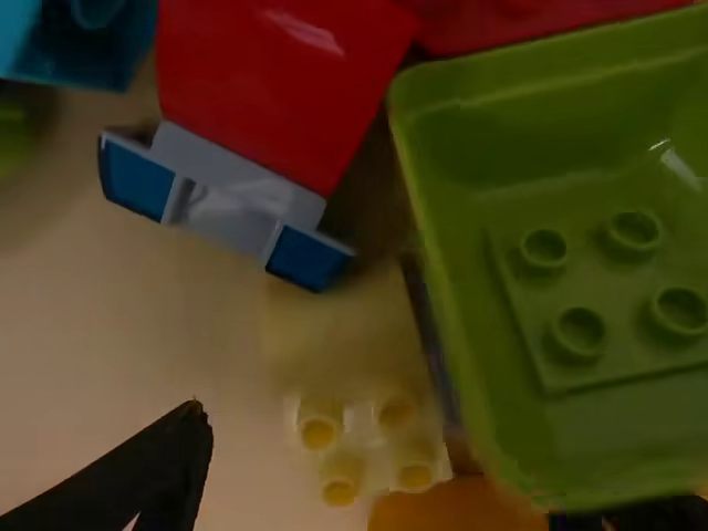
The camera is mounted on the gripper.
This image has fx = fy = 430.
Input: From the camera's view, which side of the pale yellow block at (354,427) faces away from the green block at (576,267), left or right, so a sideways reach there won't hit the green block at (576,267)?
Output: Left
Input: If someone pokes the right side of the green block at (576,267) from the camera's perspective, does it slide farther or closer with respect to the pale yellow block at (354,427)?
Output: Closer
